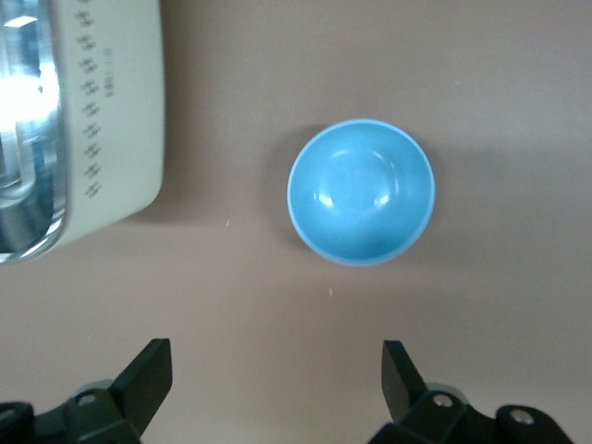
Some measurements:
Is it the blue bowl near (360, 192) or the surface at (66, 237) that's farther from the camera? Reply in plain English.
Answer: The blue bowl near (360, 192) is more distant.
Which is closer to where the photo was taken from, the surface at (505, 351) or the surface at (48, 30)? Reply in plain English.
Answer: The surface at (48, 30) is closest.
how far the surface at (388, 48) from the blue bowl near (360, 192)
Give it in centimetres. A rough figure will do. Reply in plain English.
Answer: Estimated: 14 cm.
